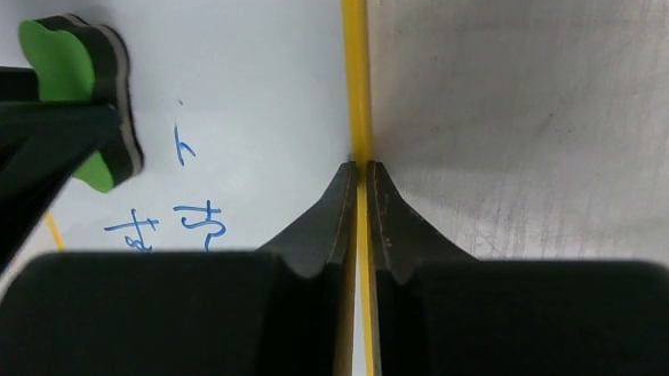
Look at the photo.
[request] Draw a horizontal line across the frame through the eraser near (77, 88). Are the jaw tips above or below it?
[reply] below
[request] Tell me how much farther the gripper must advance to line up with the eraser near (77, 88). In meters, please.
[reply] 0.040m
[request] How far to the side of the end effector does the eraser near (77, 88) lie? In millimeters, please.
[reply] left by 113mm
